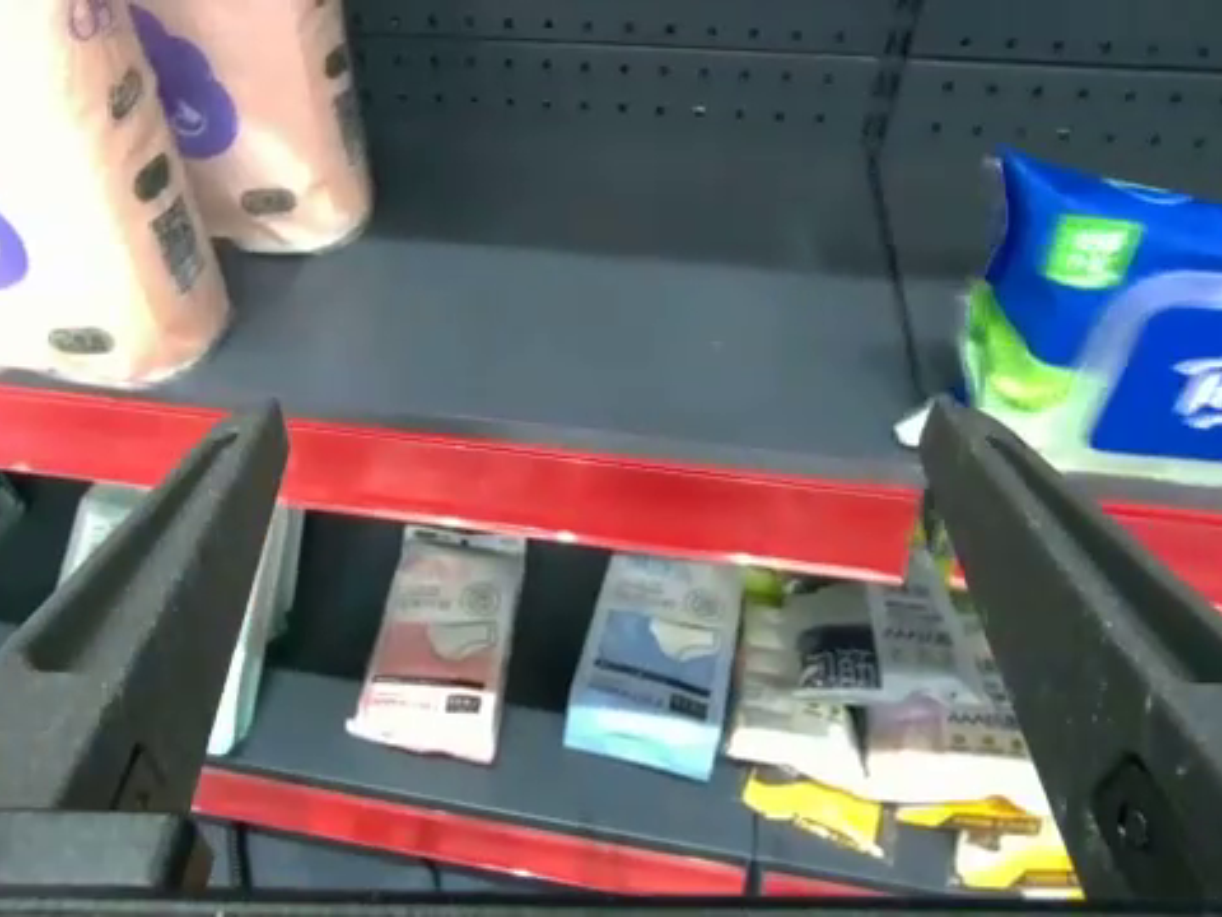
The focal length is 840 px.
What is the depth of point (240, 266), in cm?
44.0
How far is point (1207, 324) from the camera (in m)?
0.261
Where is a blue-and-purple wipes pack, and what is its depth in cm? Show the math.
Position in the image: (1187, 319)
Edges: (1141, 474), (1199, 199)
Size in the image = √((1199 − 1141)² + (474 − 199)²) = 281 px
Real size ≈ 9.3 cm
Distance from the camera = focal length × real size / size in the image = 840 × 9.3 / 281 = 27.8 cm
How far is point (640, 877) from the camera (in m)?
0.646
